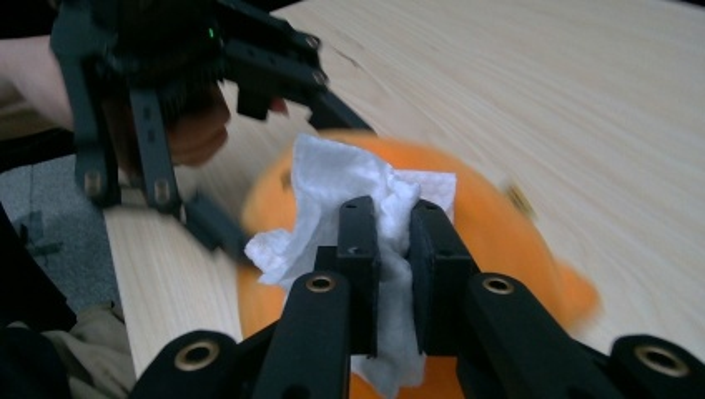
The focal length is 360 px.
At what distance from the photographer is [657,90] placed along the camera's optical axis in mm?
299

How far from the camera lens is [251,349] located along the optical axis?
0.204 ft

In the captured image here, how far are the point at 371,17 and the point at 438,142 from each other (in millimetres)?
243

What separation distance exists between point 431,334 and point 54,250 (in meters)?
1.418

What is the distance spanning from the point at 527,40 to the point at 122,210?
1.341ft

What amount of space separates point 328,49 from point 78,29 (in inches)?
11.54

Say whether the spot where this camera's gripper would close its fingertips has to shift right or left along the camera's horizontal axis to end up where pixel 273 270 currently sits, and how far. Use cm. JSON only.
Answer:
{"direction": "left", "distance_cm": 3.2}

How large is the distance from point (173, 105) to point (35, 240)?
138.2 cm

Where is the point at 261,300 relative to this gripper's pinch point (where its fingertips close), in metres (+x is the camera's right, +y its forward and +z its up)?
(-0.037, 0.001, -0.025)

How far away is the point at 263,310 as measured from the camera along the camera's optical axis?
4.38 inches

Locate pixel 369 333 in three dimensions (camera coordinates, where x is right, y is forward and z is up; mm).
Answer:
(4, 76, -28)

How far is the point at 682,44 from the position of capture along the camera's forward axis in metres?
0.339

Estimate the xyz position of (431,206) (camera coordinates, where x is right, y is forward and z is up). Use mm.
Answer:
(21, 98, -2)

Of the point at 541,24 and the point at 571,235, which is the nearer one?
the point at 571,235

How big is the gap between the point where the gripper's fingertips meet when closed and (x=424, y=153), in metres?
0.045

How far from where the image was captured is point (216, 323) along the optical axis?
0.208 metres

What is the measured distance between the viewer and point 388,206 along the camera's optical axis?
101mm

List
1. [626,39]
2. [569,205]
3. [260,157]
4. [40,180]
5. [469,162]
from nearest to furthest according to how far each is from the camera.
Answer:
[569,205] → [469,162] → [260,157] → [626,39] → [40,180]

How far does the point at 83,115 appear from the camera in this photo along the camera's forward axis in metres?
0.132

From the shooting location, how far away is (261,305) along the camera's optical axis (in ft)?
0.369

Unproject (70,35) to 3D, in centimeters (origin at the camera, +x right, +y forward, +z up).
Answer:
(-11.0, 14.0, 6.4)

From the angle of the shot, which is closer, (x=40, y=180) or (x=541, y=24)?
(x=541, y=24)

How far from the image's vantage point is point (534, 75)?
331mm

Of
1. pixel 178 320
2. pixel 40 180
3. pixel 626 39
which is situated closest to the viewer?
pixel 178 320

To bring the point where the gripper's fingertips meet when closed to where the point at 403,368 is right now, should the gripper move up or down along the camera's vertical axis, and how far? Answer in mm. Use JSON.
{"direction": "down", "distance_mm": 32}

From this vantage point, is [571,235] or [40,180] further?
[40,180]

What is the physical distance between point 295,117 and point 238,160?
6.7 centimetres
